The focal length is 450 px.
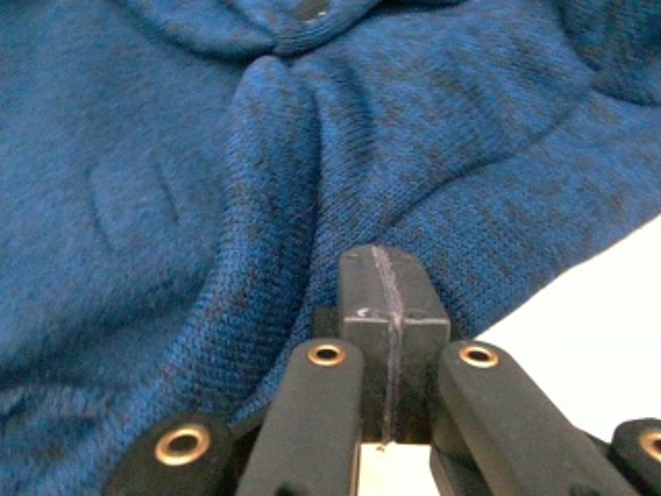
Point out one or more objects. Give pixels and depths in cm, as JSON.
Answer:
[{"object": "patch pocket", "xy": [133, 207], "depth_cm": 11.6}]

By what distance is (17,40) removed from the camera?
0.164 meters

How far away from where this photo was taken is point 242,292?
3.77 inches

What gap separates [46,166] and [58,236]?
0.103ft

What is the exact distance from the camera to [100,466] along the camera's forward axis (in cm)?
8.7

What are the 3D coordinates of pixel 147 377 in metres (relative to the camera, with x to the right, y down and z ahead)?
(-0.039, 0.027, 0.094)

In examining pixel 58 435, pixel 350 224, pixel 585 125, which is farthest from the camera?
pixel 585 125

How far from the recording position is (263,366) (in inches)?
3.92

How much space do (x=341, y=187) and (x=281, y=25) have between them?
0.070m

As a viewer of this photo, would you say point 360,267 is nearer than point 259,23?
Yes

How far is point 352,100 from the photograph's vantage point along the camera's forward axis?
0.134 metres

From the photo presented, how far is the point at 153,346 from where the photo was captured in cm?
10.0

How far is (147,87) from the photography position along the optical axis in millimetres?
152

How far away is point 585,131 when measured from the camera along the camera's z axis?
13.5cm

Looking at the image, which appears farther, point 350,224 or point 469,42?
point 469,42

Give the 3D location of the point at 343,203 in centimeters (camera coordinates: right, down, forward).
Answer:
(0.3, -1.1, 11.6)

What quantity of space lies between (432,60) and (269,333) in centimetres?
10.0

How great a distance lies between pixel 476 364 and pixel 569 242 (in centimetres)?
5.8
